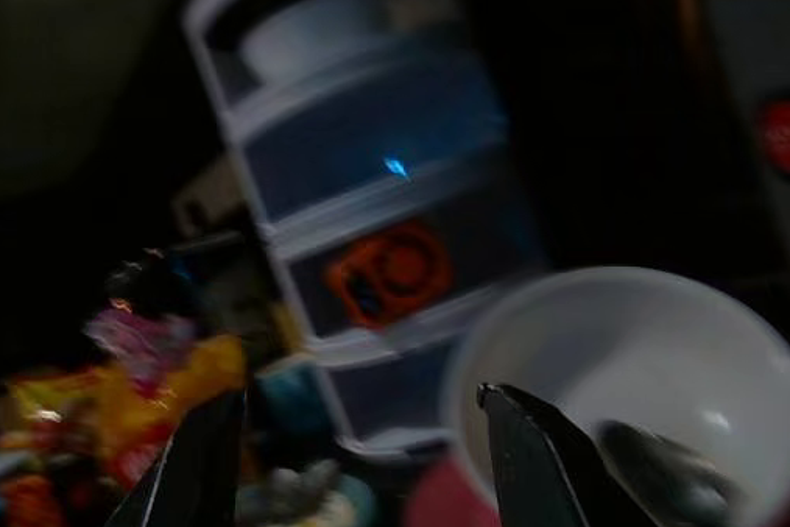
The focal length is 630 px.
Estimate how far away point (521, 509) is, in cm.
9.2
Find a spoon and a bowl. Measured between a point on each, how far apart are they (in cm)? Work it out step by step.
Spoon: at (692, 495), depth ≈ 26.0 cm
Bowl: at (296, 49), depth ≈ 49.3 cm
Offset in the image plane ≈ 33.0 cm
Depth offset = 49.3 - 26.0 = 23.3 cm
Distance = √(offset in the image plane² + depth offset²) = √(33.0² + 23.3²) = 40.4 cm
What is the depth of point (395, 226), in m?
0.496
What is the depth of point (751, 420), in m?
0.270
